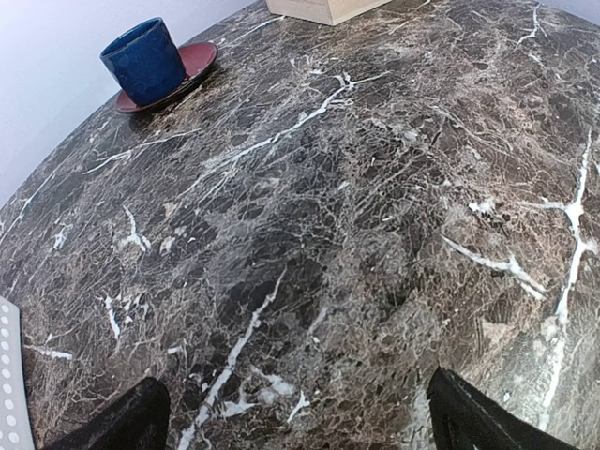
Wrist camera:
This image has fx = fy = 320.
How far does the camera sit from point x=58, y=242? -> Approximately 27.9 cm.
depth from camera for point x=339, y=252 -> Approximately 19.0 cm.
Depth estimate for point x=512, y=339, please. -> Approximately 13.3 cm.
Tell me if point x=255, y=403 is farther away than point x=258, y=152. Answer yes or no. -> No.
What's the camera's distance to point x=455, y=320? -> Approximately 14.9 cm.
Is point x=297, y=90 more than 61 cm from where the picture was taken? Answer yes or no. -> No.
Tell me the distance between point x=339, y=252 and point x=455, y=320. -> Approximately 7.8 cm.
